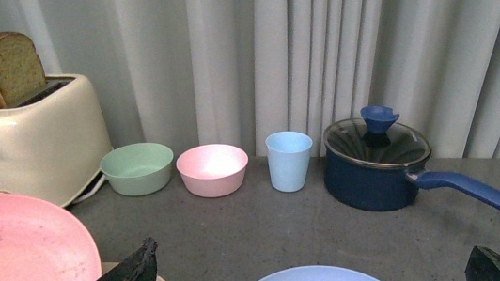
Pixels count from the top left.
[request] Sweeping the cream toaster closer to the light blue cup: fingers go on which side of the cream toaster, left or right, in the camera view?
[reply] Left
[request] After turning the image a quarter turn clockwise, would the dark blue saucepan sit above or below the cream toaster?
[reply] Below
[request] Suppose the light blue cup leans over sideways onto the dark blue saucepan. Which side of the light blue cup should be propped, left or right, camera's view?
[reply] Right
